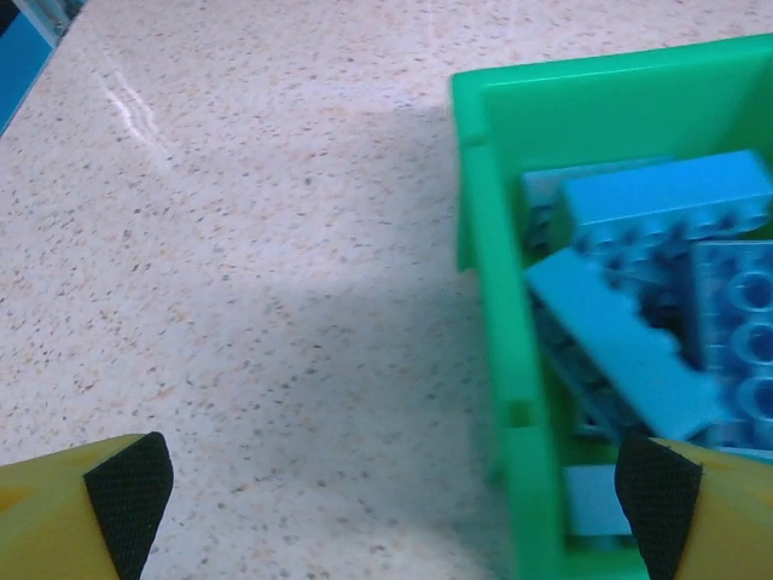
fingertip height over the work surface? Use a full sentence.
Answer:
The fingertips are 9.4cm off the work surface.
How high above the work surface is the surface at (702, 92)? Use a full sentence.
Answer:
The surface at (702, 92) is 6.7cm above the work surface.
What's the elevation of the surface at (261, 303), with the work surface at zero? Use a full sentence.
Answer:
The surface at (261, 303) is 0.0cm above the work surface.
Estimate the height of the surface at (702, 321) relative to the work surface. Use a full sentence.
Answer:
Relative to the work surface, the height of the surface at (702, 321) is 5.1cm.
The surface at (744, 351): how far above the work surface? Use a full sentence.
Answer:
Measured up from the work surface, the surface at (744, 351) is at 5.1cm.
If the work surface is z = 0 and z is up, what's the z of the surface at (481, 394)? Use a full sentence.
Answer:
Measured up from the work surface, the surface at (481, 394) is at 0.0cm.
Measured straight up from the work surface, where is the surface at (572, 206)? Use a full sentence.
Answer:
Relative to the work surface, the height of the surface at (572, 206) is 6.5cm.
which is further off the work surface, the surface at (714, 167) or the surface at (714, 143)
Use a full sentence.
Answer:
Of the surface at (714, 167) and the surface at (714, 143), the surface at (714, 167) is higher.
